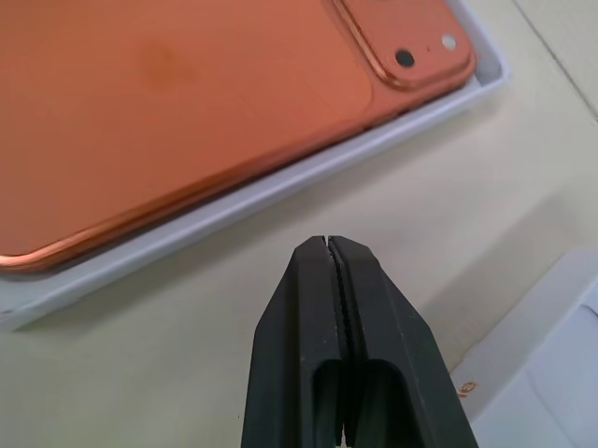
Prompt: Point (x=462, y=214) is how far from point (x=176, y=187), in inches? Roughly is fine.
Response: 4 in

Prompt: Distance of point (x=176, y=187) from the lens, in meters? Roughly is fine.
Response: 0.09 m

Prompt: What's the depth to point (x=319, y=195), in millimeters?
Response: 120 mm

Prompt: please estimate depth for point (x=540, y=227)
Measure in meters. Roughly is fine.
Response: 0.14 m

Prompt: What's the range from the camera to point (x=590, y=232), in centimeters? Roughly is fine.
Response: 15 cm

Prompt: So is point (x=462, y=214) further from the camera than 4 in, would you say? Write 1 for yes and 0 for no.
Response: 1

